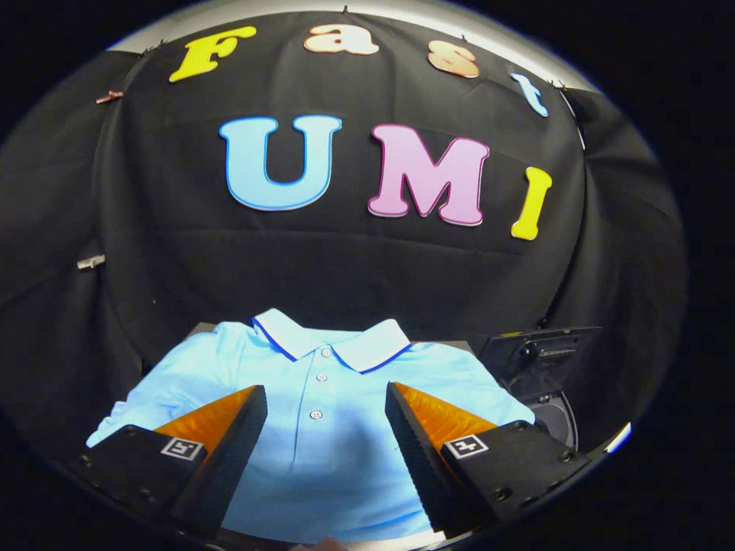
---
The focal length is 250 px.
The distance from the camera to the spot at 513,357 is 35.5 cm.
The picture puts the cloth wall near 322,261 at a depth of 72.1 cm.
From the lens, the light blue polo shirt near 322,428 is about 15.6 cm away.
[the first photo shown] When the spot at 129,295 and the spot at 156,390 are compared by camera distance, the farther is the spot at 129,295.
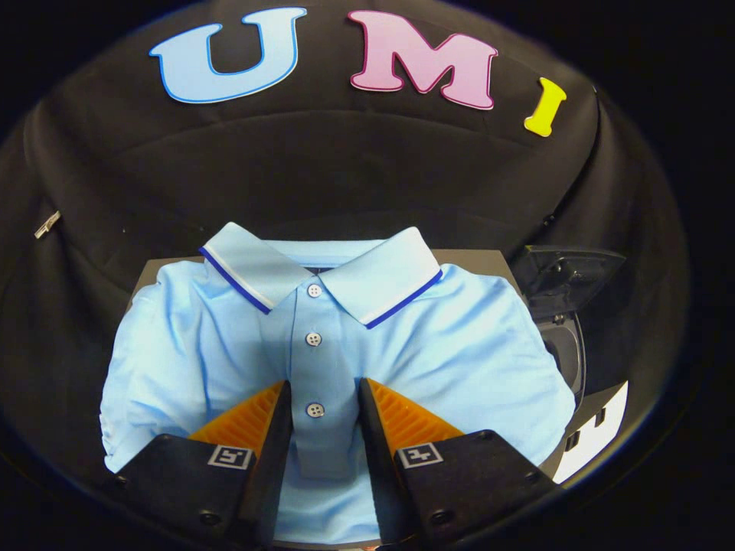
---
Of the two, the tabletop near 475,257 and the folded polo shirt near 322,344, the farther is the tabletop.
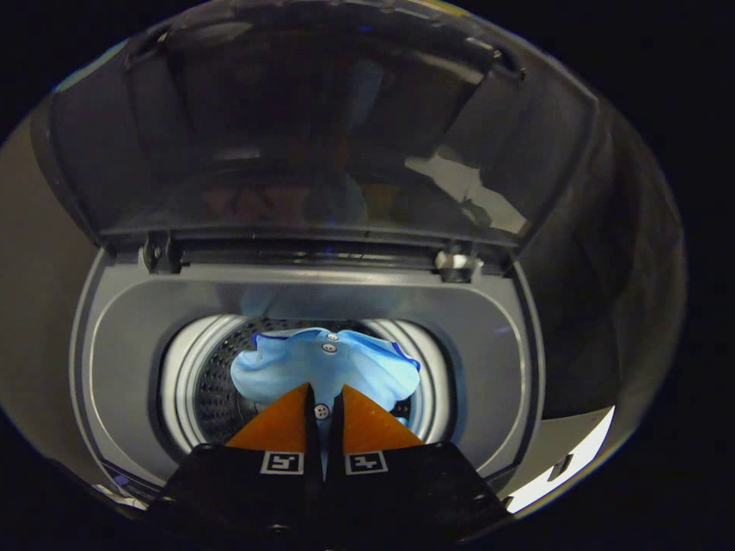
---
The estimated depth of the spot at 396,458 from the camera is 6.3 cm.
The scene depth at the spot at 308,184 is 14.0 cm.
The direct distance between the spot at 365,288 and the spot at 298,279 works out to 4.7 cm.
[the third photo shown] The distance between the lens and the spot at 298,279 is 16.5 cm.
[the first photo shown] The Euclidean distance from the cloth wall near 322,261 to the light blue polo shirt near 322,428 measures 60.3 cm.
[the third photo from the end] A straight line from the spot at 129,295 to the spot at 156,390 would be 82.6 cm long.
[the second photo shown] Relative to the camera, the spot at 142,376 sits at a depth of 10.1 cm.
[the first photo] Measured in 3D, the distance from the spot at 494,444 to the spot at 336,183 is 69.2 cm.
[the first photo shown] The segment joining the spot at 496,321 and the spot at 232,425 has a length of 99.2 cm.
